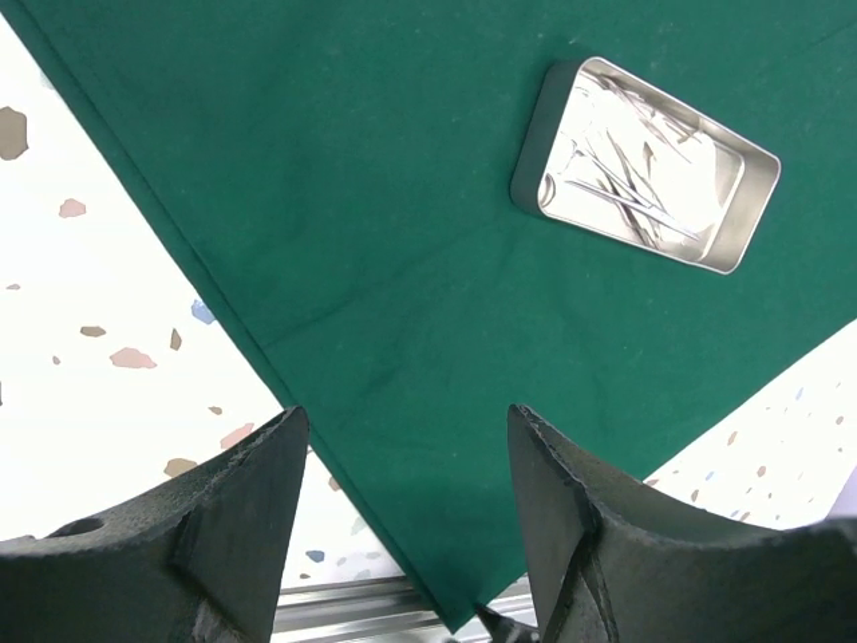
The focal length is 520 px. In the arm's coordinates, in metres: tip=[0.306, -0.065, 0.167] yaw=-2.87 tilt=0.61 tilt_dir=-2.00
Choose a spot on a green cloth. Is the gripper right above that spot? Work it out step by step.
Green cloth: pixel (316, 153)
Where the gripper would land: (301, 271)
Error right in the image ≈ 0.012 m
Error up in the image ≈ 0.059 m
Image right, in the arm's axes = (cos(yaw), sin(yaw)) = (cos(-2.87), sin(-2.87)) = (-0.963, -0.268)
Image up, in the arm's axes = (-sin(yaw), cos(yaw)) = (0.268, -0.963)
Move = error right · image right + error up · image up = 0.012 · (-0.963, -0.268) + 0.059 · (0.268, -0.963) = (0.004, -0.060) m
Goal = tip + move = (0.306, -0.065) + (0.004, -0.060) = (0.310, -0.125) m
Length of the move = √(0.004² + (-0.060)²) = 0.060 m
Lined up (within 0.02 m)? 0.060 ≥ 0.02, so no
